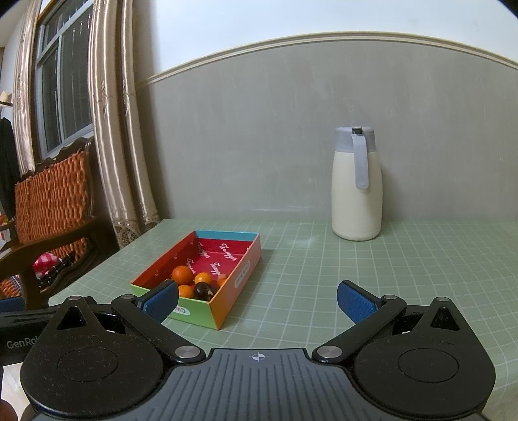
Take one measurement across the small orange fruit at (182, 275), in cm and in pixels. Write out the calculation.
Real span ~ 4.0 cm
Opposite edges: (174, 267), (189, 282)
Apparent span = sqrt((189 - 174)**2 + (282 - 267)**2) = 21 px
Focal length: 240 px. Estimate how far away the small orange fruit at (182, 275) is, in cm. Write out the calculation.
Distance from the camera = focal length * real span / apparent span = 240 * 4.0 / 21 = 45.7 cm
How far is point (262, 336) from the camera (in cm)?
32.0
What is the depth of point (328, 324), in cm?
32.5
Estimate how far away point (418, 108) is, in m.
0.499
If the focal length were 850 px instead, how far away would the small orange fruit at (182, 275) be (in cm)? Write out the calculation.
Distance from the camera = focal length * real span / apparent span = 850 * 4.0 / 21 = 161.9 cm
